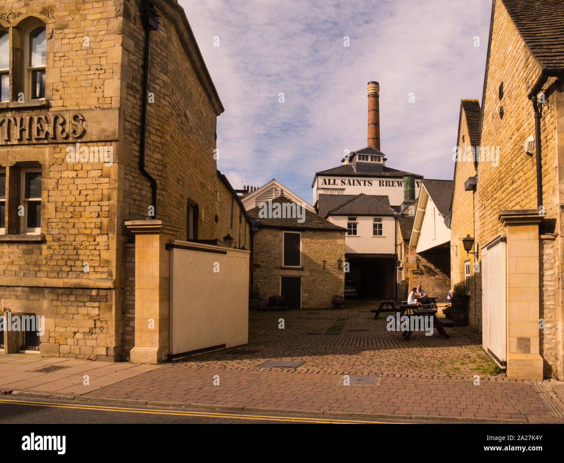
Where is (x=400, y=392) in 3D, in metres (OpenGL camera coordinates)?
(1.87, -2.54, -6.98)

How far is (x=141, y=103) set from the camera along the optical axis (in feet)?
34.5

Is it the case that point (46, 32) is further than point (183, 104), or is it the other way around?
point (183, 104)

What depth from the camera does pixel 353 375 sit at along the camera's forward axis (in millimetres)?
8242

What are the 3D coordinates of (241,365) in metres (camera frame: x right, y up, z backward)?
(-0.86, -2.81, -9.30)

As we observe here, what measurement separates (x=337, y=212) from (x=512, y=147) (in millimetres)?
25981

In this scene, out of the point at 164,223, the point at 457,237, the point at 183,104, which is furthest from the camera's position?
the point at 457,237

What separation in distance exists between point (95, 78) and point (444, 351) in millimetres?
10482

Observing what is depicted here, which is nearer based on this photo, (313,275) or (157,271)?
(157,271)

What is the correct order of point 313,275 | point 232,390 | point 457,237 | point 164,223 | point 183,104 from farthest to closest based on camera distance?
point 313,275
point 457,237
point 183,104
point 164,223
point 232,390

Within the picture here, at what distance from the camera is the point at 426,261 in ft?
100

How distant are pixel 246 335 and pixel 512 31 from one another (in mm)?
10192

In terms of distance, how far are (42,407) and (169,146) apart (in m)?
7.03

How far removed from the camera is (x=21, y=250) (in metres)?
10.2

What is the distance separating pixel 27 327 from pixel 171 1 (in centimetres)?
876

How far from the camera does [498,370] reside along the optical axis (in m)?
8.41

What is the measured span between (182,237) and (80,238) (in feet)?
11.4

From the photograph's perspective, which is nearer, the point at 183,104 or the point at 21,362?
the point at 21,362

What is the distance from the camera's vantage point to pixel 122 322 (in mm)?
9727

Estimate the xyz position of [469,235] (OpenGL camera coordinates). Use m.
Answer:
(6.69, -0.13, -15.85)

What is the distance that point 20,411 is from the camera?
6035mm

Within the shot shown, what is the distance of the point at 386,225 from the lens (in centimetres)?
3625

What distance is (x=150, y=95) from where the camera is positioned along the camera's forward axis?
10.8 m
